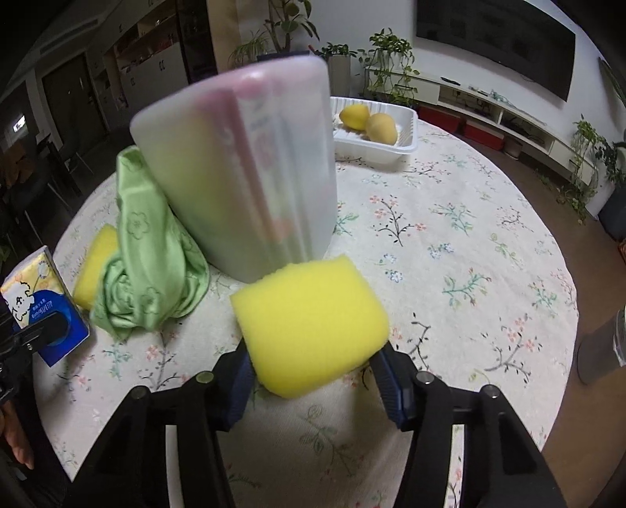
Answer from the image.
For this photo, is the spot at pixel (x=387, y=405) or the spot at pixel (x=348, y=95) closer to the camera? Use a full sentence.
Measured from the camera, the closer of the spot at pixel (x=387, y=405) and the spot at pixel (x=348, y=95) is the spot at pixel (x=387, y=405).
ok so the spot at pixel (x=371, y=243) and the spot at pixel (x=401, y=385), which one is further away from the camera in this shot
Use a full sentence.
Of the spot at pixel (x=371, y=243) and the spot at pixel (x=401, y=385), the one farther from the camera is the spot at pixel (x=371, y=243).
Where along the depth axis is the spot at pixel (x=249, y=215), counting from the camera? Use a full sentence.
In this image, the depth of the spot at pixel (x=249, y=215) is roughly 0.108m.
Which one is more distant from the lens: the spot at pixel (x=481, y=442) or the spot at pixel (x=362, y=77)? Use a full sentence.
Depth comparison of the spot at pixel (x=481, y=442) and the spot at pixel (x=362, y=77): the farther is the spot at pixel (x=362, y=77).
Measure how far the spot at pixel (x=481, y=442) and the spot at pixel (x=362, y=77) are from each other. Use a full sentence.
The vector from the spot at pixel (x=481, y=442) to the spot at pixel (x=362, y=77) has a length of 2.132m.
